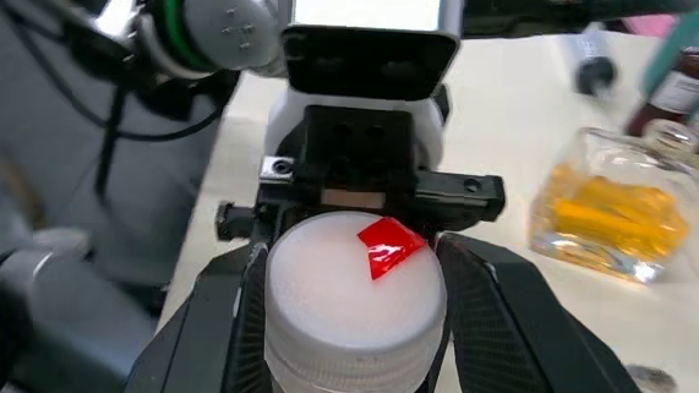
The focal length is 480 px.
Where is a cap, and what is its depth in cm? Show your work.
Location: (351, 342)
Edge pixels: (268, 313), (445, 316)
Size in the image = sqrt((445 - 268)^2 + (316 - 313)^2) = 177 px
Actual size: about 3.6 cm
Distance from the camera = focal length * actual size / size in the image = 480 * 3.6 / 177 = 9.8 cm
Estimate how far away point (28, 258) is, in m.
0.417
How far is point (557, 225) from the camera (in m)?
0.344
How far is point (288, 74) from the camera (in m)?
0.131
